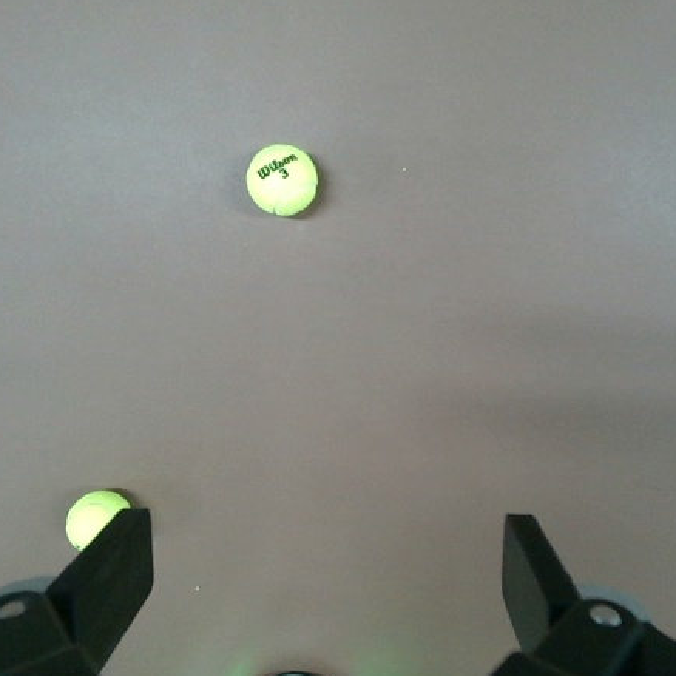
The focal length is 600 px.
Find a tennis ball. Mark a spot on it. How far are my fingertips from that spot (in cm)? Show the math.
Where the fingertips would meet: pixel (328, 547), depth ~ 16.4 cm
Tennis ball: pixel (280, 172), depth ~ 56.7 cm
Ahead = object depth - fingertip depth = 56.7 - 16.4 = 40.3 cm
Right of the fingertips ~ -7.1 cm
Down from the fingertips ~ -20.4 cm
Distance = sqrt(ahead**2 + right**2 + down**2) = sqrt(40.3**2 + (-7.1)**2 + (-20.4)**2) = 45.7 cm
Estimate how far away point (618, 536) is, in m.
0.68
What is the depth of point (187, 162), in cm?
62.3
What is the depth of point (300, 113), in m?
0.61
